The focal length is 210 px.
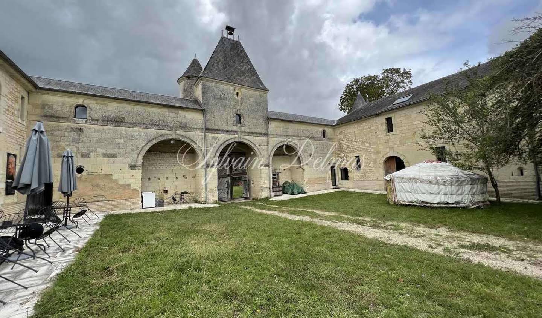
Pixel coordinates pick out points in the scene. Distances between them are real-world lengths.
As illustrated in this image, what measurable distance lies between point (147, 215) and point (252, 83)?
10.3 m

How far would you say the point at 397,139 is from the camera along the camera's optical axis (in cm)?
1462

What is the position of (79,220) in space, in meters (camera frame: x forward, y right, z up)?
(8.00, -7.18, -2.29)

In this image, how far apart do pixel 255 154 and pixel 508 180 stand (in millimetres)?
13626

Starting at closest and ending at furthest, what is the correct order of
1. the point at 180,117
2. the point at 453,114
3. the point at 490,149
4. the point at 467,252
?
the point at 467,252, the point at 490,149, the point at 453,114, the point at 180,117

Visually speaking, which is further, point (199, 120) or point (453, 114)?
point (199, 120)

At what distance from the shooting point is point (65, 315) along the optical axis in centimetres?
219

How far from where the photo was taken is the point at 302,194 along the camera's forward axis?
16.4 meters

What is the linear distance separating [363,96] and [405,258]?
21386 mm

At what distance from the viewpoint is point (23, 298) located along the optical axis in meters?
2.49

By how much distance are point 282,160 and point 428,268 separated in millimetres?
15012

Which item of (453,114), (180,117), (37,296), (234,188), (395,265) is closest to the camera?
(37,296)

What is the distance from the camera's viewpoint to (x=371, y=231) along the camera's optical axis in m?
5.81

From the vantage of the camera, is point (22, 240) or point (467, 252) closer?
point (22, 240)

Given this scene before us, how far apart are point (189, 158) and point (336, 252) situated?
12.0 meters

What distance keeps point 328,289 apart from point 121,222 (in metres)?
7.18

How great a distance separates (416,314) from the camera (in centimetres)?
229

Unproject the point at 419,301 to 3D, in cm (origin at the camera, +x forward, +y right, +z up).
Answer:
(250, 174, -166)

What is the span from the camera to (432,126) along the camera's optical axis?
12289 mm

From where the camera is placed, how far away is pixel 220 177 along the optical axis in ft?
51.2

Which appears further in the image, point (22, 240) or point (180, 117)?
point (180, 117)

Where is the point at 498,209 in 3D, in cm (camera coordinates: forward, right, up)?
(789, 844, -188)

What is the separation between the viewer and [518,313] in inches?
90.0
